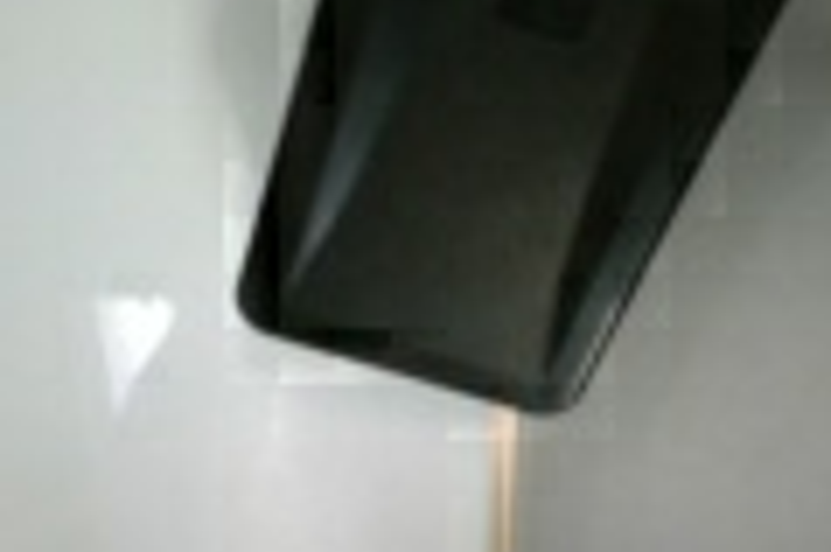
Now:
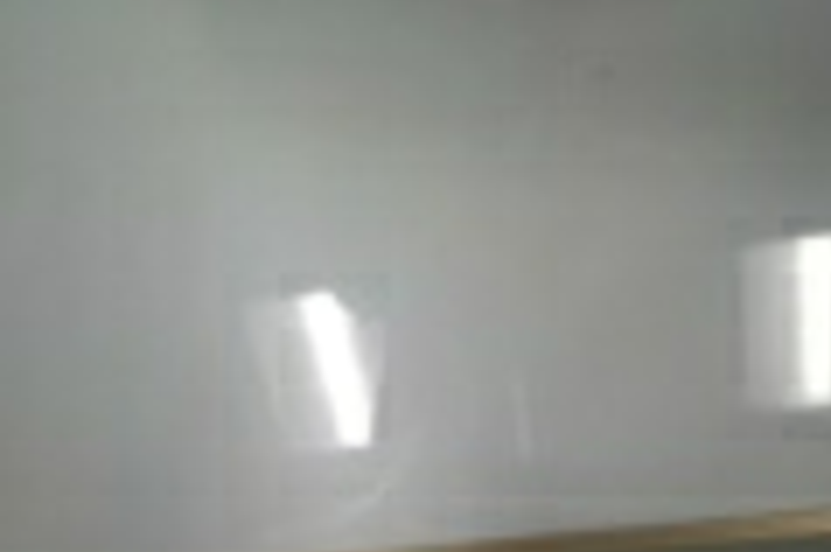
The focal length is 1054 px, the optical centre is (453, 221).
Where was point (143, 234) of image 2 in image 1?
out of view
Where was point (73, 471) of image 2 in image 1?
out of view
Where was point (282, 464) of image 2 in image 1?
out of view
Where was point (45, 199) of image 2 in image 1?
out of view
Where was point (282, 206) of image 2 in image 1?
out of view
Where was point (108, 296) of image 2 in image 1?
out of view
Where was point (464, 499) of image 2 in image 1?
out of view
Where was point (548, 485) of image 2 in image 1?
out of view
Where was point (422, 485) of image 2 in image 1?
out of view
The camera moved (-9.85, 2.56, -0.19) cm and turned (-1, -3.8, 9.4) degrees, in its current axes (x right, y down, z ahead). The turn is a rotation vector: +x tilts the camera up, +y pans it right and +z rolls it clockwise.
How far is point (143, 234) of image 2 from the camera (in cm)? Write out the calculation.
Same point in image 1: out of view, so can't triangulate
Depth ≈ 19.3 cm
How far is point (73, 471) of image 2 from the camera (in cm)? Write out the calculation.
Same point in image 1: out of view, so can't triangulate
Depth ≈ 21.9 cm
